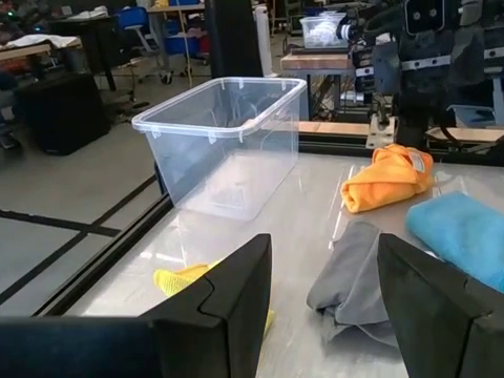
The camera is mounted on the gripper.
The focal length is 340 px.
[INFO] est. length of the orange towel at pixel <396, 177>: 139 millimeters
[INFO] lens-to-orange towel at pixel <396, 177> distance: 490 millimeters
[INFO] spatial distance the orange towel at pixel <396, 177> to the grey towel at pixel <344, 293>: 227 millimeters
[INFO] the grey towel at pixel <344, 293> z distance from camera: 320 millimeters
